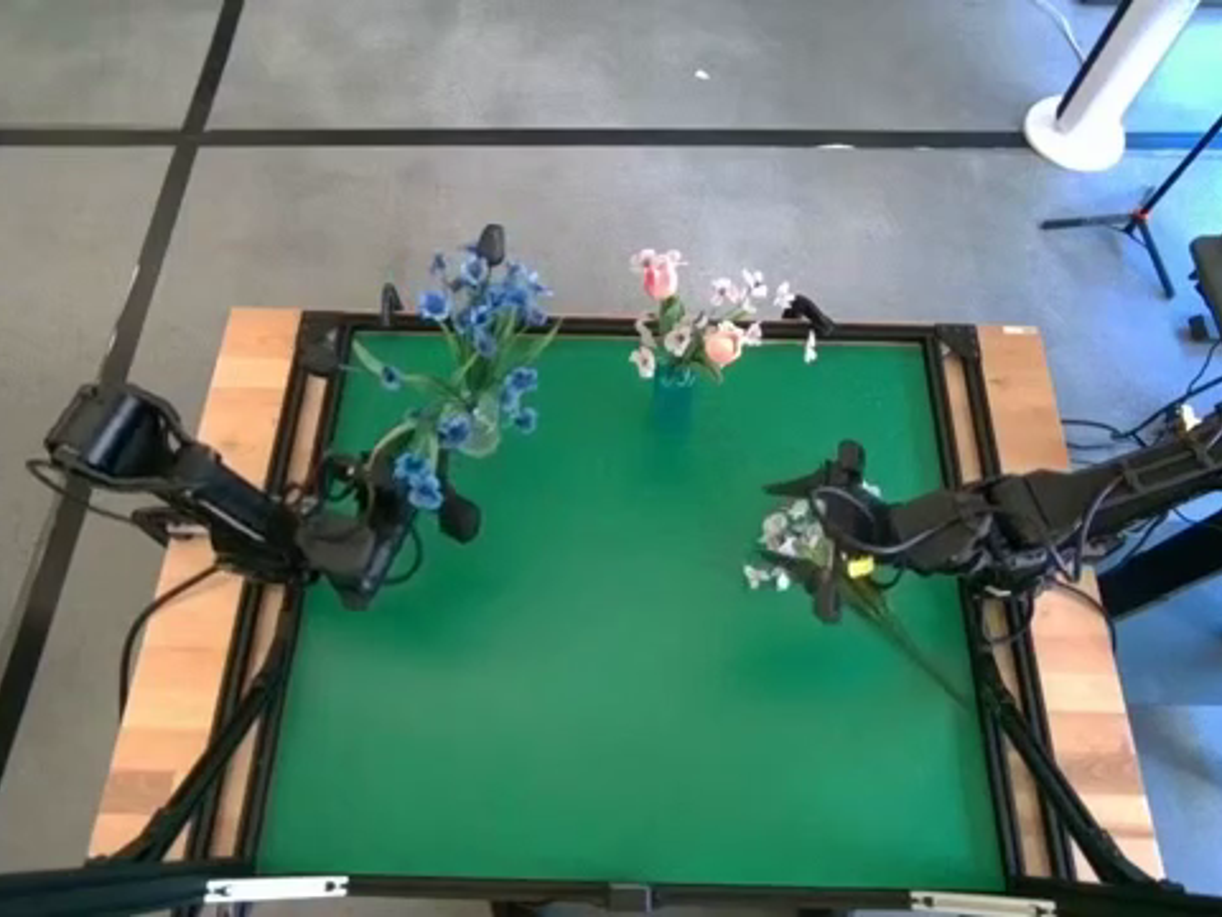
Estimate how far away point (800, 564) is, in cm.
79.4
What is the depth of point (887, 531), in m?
0.764
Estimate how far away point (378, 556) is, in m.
0.877
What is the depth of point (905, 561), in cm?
76.2
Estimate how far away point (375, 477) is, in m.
0.847
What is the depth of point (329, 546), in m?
0.797
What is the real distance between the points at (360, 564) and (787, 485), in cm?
44.2
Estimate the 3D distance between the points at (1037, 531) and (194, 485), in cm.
75.0
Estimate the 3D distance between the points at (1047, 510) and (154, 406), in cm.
80.2
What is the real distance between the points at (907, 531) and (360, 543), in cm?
51.2
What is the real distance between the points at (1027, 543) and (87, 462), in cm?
81.3
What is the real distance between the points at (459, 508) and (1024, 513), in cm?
56.7
